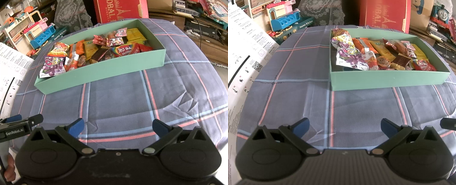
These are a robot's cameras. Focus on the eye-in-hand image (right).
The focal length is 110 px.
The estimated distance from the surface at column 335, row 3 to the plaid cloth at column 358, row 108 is 95.1 cm.
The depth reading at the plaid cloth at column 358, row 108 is 22.3 cm.
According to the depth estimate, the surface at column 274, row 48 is 47.5 cm from the camera.
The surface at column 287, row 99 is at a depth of 23.4 cm.
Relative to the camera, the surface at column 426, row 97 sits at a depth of 23.7 cm.
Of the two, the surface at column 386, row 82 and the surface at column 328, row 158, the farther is the surface at column 386, row 82.
